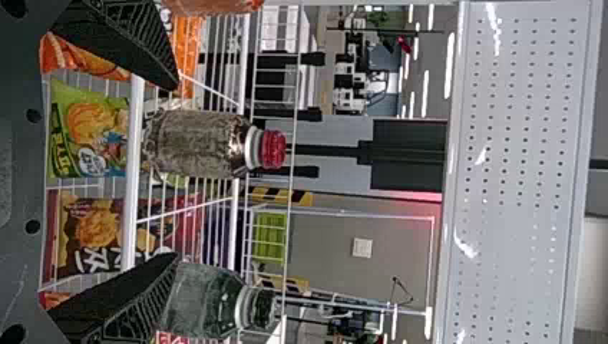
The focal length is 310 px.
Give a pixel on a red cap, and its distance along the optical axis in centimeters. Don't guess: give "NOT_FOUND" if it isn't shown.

(x=274, y=149), 29.3 centimeters

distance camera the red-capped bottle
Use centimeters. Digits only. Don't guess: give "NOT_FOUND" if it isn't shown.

28.3

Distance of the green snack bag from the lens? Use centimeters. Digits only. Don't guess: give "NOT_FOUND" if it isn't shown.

47.4

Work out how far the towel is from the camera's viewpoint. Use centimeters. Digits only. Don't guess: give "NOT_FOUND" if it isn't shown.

NOT_FOUND

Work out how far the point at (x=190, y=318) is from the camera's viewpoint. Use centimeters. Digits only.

29.8

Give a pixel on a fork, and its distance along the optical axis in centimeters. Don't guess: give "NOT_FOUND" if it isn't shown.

NOT_FOUND

